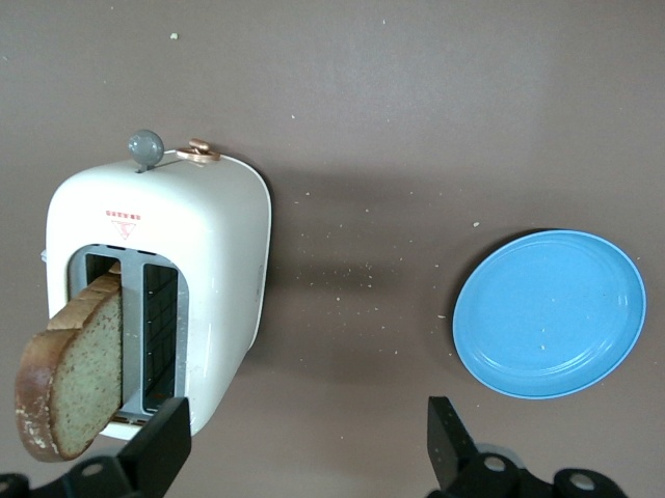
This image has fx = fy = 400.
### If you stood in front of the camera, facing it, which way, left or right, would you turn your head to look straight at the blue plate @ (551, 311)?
left

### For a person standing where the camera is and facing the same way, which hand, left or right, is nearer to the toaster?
left

